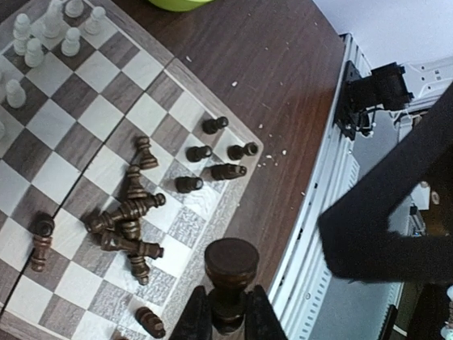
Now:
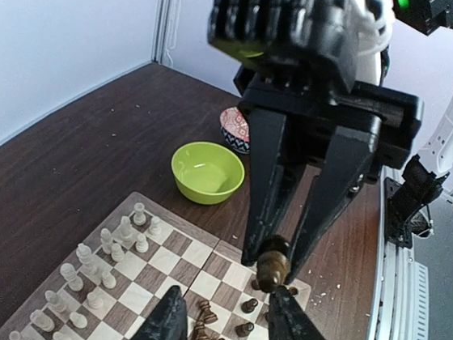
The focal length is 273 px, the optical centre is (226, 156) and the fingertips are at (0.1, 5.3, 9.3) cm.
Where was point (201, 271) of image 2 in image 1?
[145, 94]
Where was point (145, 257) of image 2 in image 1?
[71, 64]
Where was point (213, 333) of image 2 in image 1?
[149, 183]
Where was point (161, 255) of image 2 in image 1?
[94, 63]
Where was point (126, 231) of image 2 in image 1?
[53, 23]
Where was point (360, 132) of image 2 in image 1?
out of view
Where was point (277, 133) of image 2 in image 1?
out of view
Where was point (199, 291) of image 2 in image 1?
[137, 122]
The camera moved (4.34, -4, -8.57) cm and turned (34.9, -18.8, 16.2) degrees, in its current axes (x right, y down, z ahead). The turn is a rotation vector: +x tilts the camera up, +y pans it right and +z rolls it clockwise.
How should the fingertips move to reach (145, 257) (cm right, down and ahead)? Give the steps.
Same point in image 1: (71, 64)
Lens distortion: too large to triangulate
Estimated depth ≈ 31.0 cm
Right of the camera ≈ -9.9 cm
Down from the camera ≈ 12.4 cm
From the fingertips = (right, down, depth) − fingertips = (-9.9, 12.4, 31.0) − (0.1, 5.3, 9.3) = (-10.0, 7.1, 21.7) cm
Between the fingers? no
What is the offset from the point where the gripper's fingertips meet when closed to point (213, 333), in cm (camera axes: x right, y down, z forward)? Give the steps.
Same point in image 1: (149, 183)
Lens distortion: too large to triangulate
Estimated depth ≈ 26.0 cm
Right of the camera ≈ -1.3 cm
Down from the camera ≈ 19.6 cm
From the fingertips = (right, down, depth) − fingertips = (-1.3, 19.6, 26.0) − (0.1, 5.3, 9.3) = (-1.4, 14.3, 16.7) cm
Between the fingers? no
